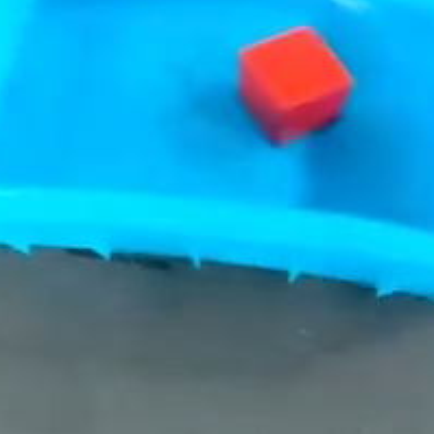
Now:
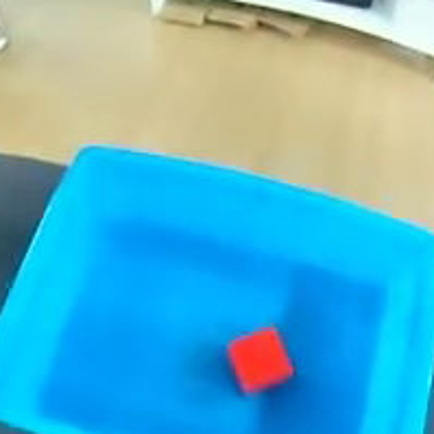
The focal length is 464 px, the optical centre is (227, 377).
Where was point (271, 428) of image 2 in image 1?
[328, 176]
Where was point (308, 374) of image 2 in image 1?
[366, 106]
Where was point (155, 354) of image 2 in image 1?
[128, 107]
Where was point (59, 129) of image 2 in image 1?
hidden
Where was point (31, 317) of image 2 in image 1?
out of view
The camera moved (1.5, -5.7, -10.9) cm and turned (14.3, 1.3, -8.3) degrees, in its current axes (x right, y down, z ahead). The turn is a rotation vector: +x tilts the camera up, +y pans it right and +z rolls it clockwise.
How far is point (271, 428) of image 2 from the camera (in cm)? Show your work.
Same point in image 1: (328, 176)
Lens distortion: too large to triangulate
Depth by eye ≈ 28.6 cm
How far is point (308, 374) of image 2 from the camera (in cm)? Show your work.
Same point in image 1: (366, 106)
Lens distortion: too large to triangulate
Depth by eye ≈ 29.4 cm
